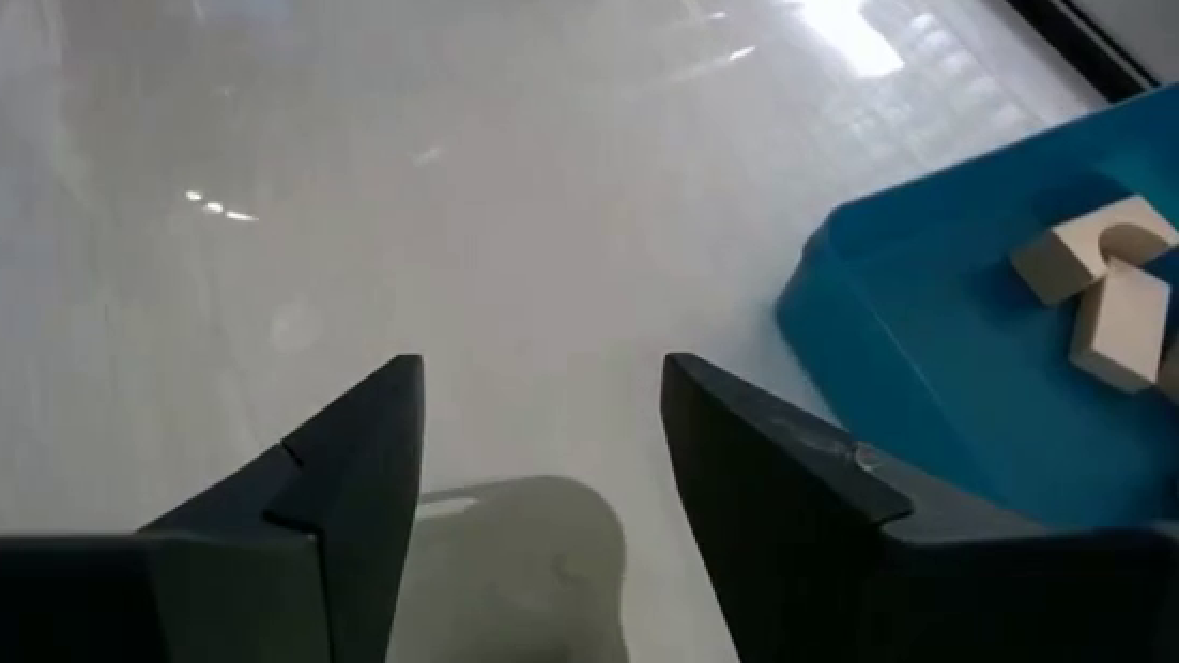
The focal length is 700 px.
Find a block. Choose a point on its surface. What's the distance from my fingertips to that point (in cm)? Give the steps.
Where the fingertips would meet: at (560, 390), depth ~ 10.9 cm
Block: at (1124, 232), depth ~ 33.1 cm
Ahead = object depth - fingertip depth = 33.1 - 10.9 = 22.2 cm
Right of the fingertips ~ 29.4 cm
Down from the fingertips ~ -3.8 cm
Straight-line distance = sqrt(ahead**2 + right**2 + down**2) = sqrt(22.2**2 + 29.4**2 + (-3.8)**2) = 37.0 cm
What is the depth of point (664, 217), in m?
0.35
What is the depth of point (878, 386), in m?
0.27
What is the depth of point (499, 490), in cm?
28.1
